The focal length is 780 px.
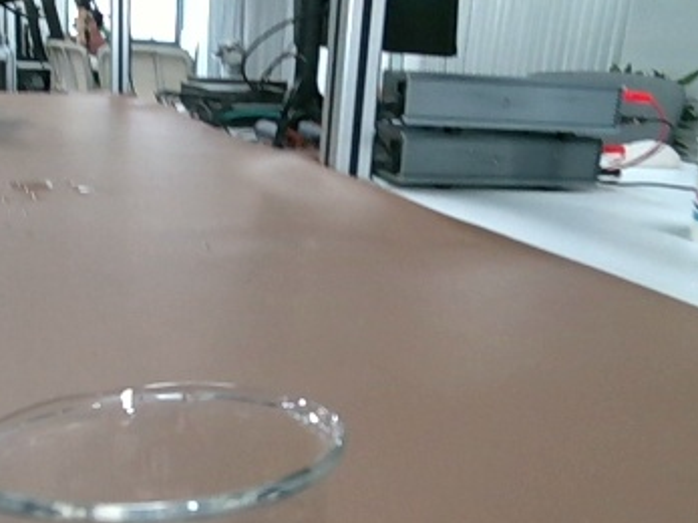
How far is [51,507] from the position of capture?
3.60 inches

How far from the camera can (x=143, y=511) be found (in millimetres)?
98

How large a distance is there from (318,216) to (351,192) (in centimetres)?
11.7

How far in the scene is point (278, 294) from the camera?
42.4cm

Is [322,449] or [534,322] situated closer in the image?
[322,449]

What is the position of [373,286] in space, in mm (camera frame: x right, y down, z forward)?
(13, 15, 452)

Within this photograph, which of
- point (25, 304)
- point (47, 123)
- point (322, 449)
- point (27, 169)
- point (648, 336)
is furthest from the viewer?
point (47, 123)

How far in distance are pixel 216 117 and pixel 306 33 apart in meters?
0.212

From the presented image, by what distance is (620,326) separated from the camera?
1.387ft

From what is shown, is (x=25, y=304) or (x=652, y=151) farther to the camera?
(x=652, y=151)

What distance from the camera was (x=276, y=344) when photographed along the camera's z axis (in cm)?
35.1

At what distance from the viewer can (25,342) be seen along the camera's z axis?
32.4cm

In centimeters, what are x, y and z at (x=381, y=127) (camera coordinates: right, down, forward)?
(3.4, -15.0, 89.2)

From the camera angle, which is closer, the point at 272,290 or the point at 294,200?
the point at 272,290

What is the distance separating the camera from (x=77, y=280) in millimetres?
416

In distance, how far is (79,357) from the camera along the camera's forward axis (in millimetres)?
316

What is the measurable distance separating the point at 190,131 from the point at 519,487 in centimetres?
98.4

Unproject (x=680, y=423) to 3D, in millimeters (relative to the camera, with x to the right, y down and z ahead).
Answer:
(125, 62, 314)

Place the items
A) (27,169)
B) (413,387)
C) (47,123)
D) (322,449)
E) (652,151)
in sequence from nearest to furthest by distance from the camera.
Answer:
1. (322,449)
2. (413,387)
3. (27,169)
4. (652,151)
5. (47,123)

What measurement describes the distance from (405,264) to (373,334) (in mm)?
137

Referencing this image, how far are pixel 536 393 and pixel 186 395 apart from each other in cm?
20.4

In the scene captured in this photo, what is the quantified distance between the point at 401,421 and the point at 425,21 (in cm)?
94.4

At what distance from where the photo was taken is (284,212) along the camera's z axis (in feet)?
2.068
